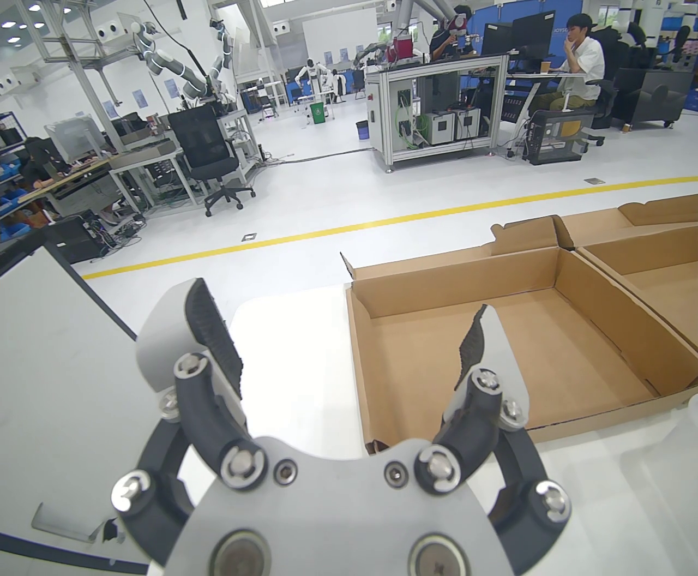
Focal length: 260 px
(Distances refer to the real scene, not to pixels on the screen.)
The spot at pixel x=228, y=103 lies at a distance from the spot at pixel x=88, y=181 of about 2.07 meters.
The direct distance between the spot at pixel x=438, y=66 and the spot at pixel x=138, y=214 works out to 3.88 meters.
Measured from the camera, the closer of the spot at pixel x=438, y=66 and the spot at pixel x=88, y=181 is the spot at pixel x=438, y=66.
The spot at pixel x=331, y=291 has a depth from the camera of 0.49 meters.
The distance between the lens and the spot at pixel x=543, y=221 is 0.39 meters.
The estimated depth of the spot at pixel x=59, y=167 from the camera is 2.79 meters.
